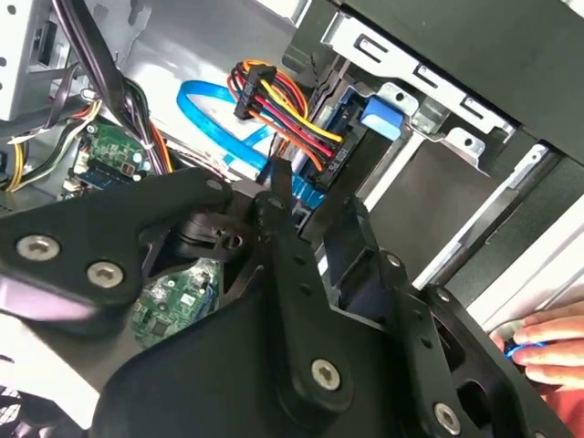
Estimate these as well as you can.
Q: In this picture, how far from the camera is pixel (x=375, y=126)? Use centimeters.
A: Looks like 14.8 cm.
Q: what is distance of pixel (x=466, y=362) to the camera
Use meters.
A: Roughly 0.096 m from the viewpoint.
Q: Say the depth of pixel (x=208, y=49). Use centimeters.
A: Somewhere near 28.3 cm.
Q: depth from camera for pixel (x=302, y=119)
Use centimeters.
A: 15.5 cm from the camera.
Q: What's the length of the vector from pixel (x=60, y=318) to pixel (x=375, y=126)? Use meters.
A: Around 0.127 m.
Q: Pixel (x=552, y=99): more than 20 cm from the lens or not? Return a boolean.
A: False
